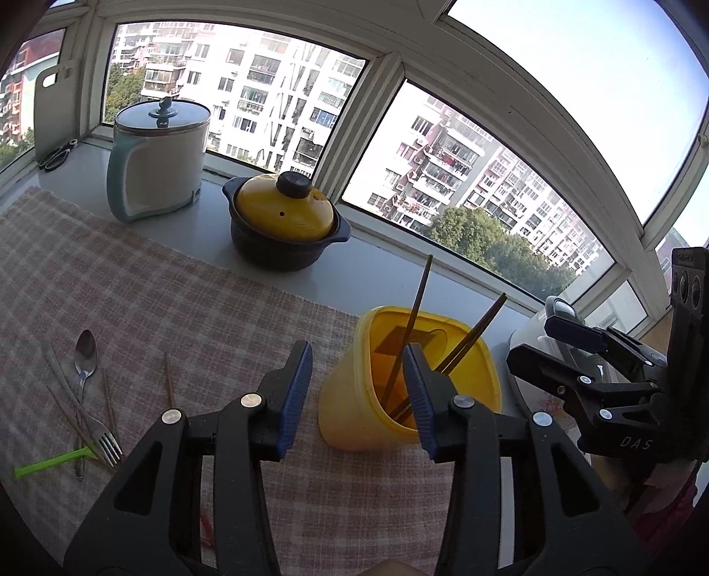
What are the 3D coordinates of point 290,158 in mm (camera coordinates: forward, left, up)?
(495, 129, 242)

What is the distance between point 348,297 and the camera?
420mm

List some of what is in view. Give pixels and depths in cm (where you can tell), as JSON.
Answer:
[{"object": "green utensil", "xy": [53, 463]}, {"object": "yellow-lidded black pot", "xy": [284, 221], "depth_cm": 33.0}, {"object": "spoon", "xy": [87, 354]}, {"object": "white electric kettle pot", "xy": [157, 164], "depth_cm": 28.0}, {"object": "fork", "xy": [95, 432]}, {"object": "yellow plastic container", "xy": [355, 412]}]

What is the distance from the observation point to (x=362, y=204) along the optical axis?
55.9 cm

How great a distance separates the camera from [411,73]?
34.2 cm

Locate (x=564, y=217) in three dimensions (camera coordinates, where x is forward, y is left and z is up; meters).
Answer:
(0.522, -0.520, 0.157)

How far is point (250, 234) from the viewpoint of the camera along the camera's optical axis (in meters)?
0.325

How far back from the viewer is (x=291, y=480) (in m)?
0.213

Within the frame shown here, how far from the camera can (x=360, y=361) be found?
0.610ft

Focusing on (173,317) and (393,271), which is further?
(393,271)

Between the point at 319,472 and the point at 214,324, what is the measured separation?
0.204m

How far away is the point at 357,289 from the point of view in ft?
1.454

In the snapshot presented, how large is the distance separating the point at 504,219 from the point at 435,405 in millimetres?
602

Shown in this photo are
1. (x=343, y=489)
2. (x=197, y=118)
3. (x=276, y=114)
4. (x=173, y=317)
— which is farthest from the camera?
(x=276, y=114)

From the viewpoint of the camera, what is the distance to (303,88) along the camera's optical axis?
0.395 metres

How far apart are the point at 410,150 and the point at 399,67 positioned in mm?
169

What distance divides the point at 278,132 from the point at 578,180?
0.616 meters

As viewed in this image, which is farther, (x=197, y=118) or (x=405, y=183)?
(x=405, y=183)
